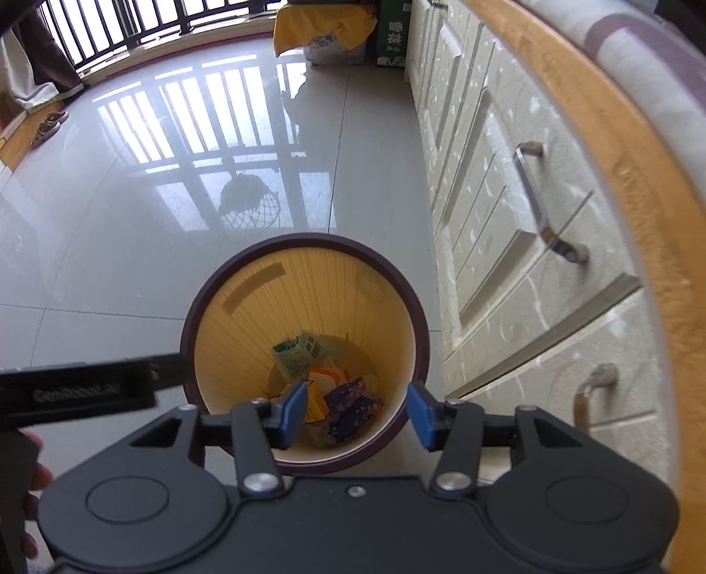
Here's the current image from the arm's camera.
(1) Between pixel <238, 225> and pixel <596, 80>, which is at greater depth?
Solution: pixel <238, 225>
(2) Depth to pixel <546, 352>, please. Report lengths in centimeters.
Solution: 20.0
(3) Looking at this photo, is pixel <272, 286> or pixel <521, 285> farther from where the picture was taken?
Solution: pixel <272, 286>
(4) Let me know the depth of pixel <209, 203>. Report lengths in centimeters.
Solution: 71.2
